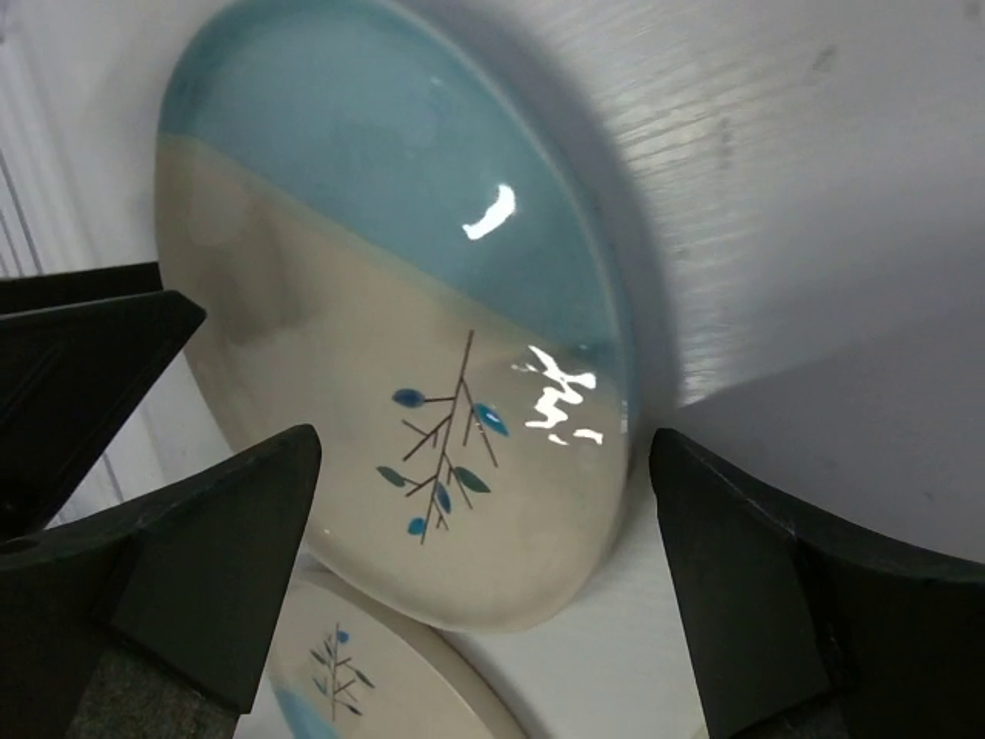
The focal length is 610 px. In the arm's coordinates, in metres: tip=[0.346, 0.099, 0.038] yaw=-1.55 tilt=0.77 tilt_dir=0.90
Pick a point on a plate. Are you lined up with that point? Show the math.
Plate: at (391, 253)
Going straight down, the gripper lands at: (539, 404)
Offset right in the image ≈ -0.052 m
Offset up in the image ≈ 0.035 m
Image right, in the arm's axes = (cos(yaw), sin(yaw)) = (cos(-1.55), sin(-1.55)) = (0.021, -1.000)
Image up, in the arm's axes = (-sin(yaw), cos(yaw)) = (1.000, 0.021)
Move = offset right × image right + offset up × image up = -0.052 × (0.021, -1.000) + 0.035 × (1.000, 0.021) = (0.034, 0.053) m
Goal = tip + move = (0.346, 0.099) + (0.034, 0.053) = (0.380, 0.152) m
Distance to move = √(0.034² + 0.053²) = 0.063 m
Lined up (within 0.02 m)? 0.063 ≥ 0.02, so no
